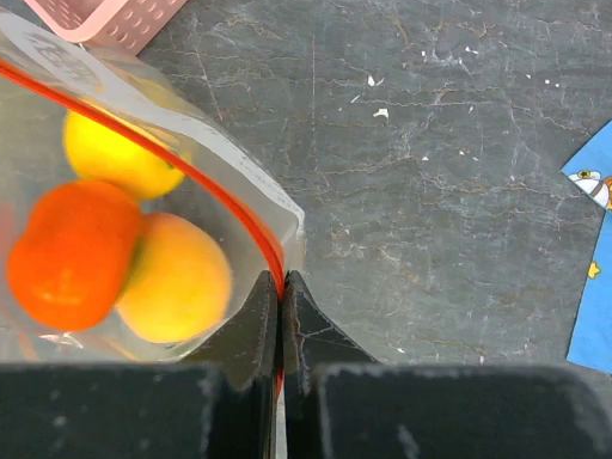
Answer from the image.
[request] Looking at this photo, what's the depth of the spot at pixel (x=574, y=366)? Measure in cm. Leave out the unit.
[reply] 34.8
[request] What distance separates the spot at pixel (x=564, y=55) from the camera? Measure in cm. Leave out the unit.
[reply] 33.5
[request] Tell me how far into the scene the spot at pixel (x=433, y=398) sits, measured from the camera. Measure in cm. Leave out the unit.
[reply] 3.3
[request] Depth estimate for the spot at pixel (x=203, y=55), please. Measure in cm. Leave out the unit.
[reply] 35.4
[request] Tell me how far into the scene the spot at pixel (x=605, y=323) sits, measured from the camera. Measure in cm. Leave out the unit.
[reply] 34.3
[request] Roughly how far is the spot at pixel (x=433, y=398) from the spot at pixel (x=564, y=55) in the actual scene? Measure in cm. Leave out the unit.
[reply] 37.5
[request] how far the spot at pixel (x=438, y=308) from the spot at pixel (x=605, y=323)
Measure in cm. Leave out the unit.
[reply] 11.8
